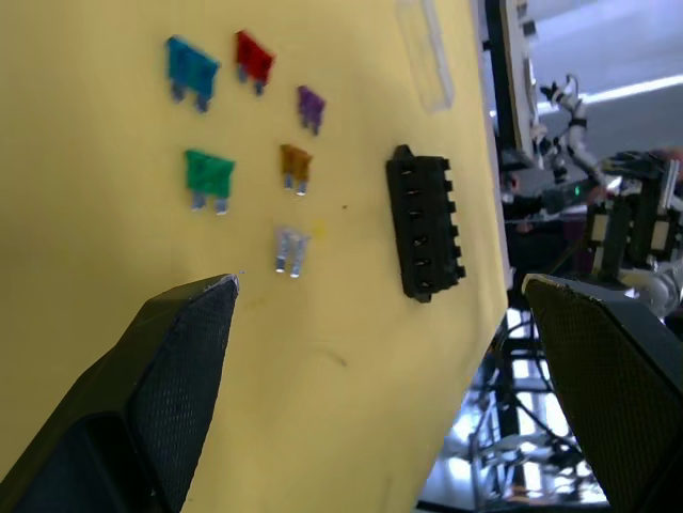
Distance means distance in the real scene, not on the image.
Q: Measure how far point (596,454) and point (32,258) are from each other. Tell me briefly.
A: The distance of point (596,454) from point (32,258) is about 12.4 cm.
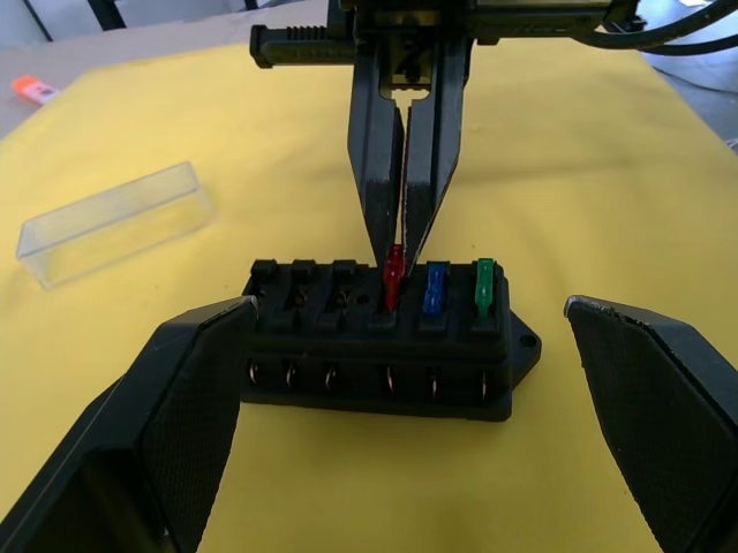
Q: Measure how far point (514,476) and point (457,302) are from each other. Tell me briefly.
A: The distance of point (514,476) from point (457,302) is about 5.0 cm.
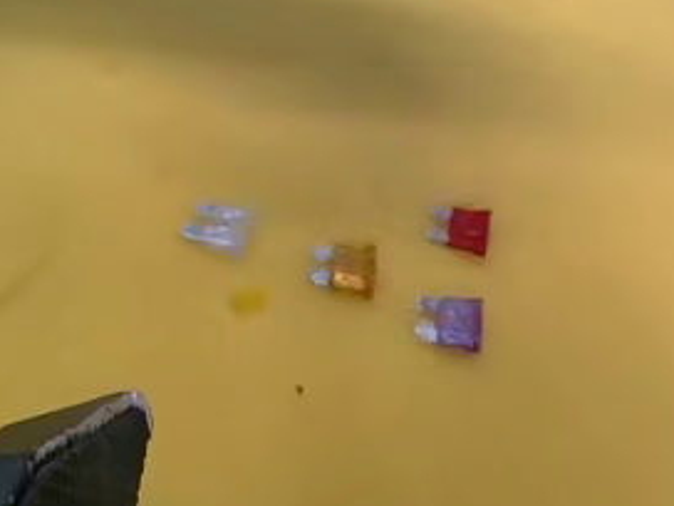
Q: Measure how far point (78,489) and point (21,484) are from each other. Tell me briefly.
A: The distance of point (78,489) from point (21,484) is about 1.0 cm.
